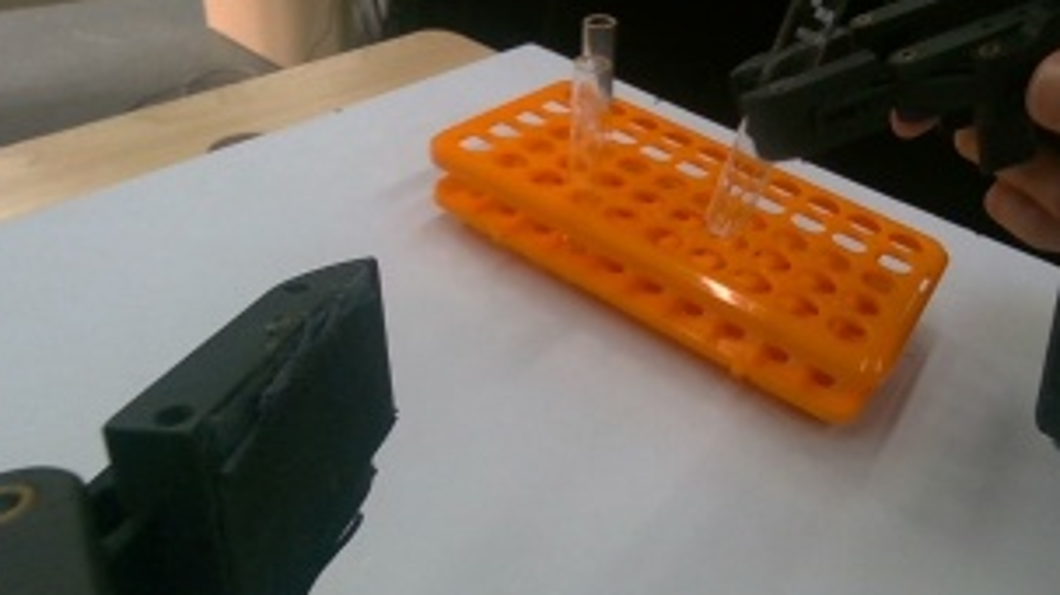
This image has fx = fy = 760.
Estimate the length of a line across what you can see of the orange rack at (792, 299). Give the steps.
Physical size ≈ 24.1 cm
Edges: (472, 119), (904, 344)
Apparent size = √((904 − 472)² + (344 − 119)²) = 487 px
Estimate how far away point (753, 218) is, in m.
0.371
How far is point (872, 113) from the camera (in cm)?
22.2
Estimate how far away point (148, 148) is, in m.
0.450
